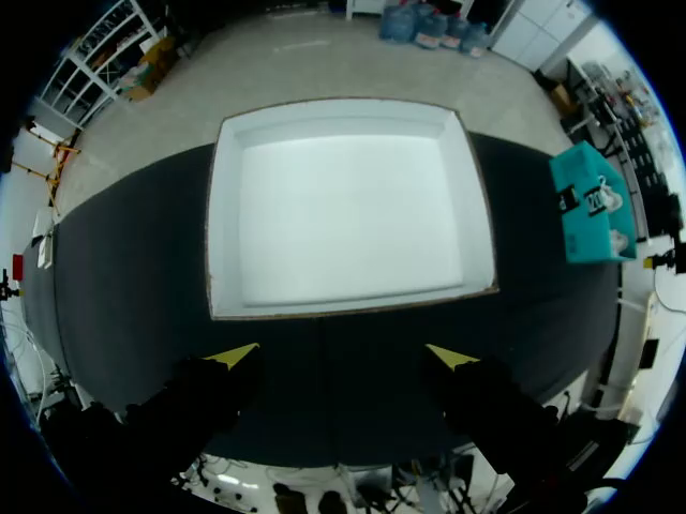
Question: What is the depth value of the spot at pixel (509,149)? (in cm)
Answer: Approximately 38.0 centimeters.

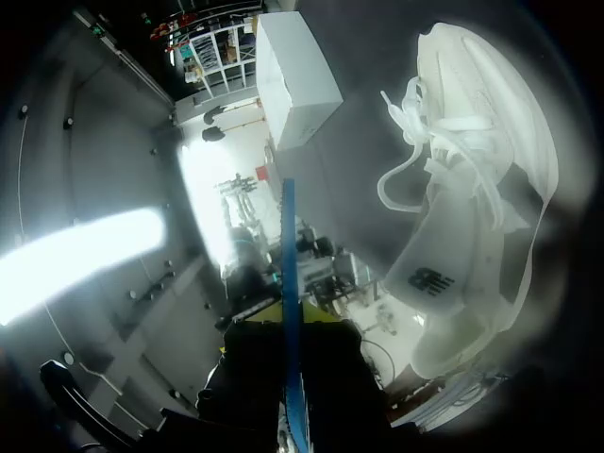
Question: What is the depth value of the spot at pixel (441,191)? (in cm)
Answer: Approximately 9.4 centimeters.

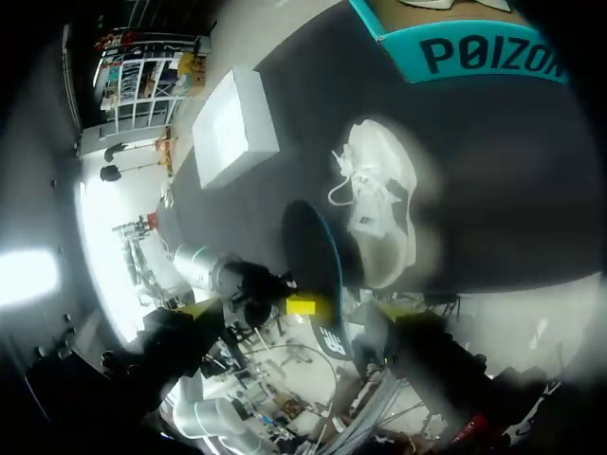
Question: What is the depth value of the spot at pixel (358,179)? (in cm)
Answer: Approximately 29.8 centimeters.

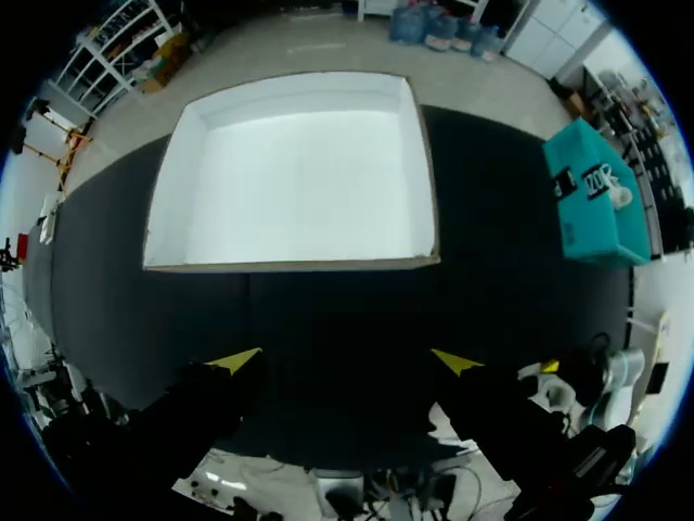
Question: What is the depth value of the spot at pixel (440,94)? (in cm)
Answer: Approximately 33.7 centimeters.

